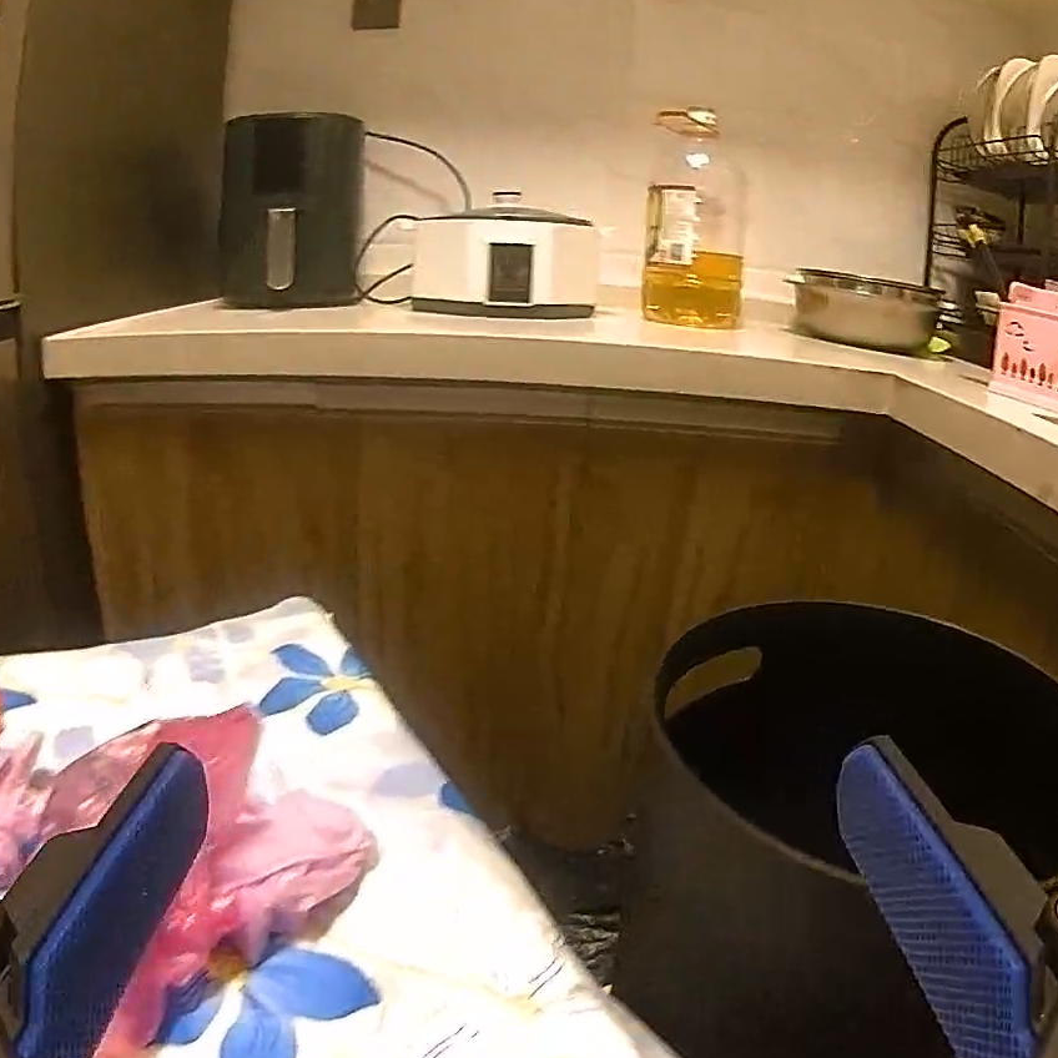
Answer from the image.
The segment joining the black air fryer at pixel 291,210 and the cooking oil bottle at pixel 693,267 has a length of 592 millimetres.
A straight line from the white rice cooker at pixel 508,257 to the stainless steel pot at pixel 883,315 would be 588 millimetres long.
